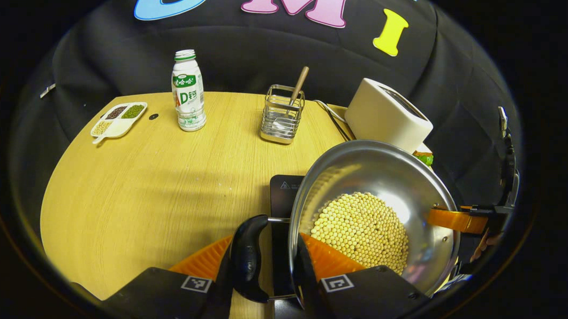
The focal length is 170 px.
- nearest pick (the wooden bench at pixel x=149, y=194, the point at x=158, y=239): the point at x=158, y=239
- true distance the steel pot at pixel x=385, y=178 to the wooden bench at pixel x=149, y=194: 15.0 inches
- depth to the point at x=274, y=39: 16.0 inches
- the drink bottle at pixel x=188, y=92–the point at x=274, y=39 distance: 13.7 inches
